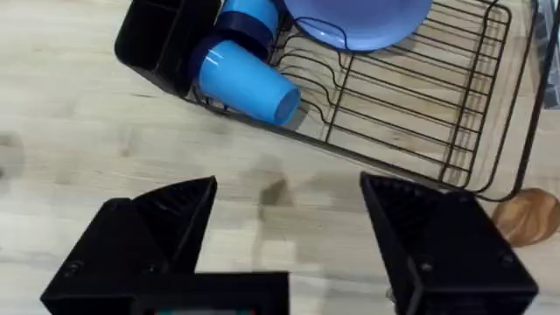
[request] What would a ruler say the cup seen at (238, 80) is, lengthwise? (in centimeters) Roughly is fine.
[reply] 13 cm
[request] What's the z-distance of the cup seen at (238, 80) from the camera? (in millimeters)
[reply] 356 mm
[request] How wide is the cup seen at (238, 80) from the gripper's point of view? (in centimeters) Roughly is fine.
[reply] 6 cm
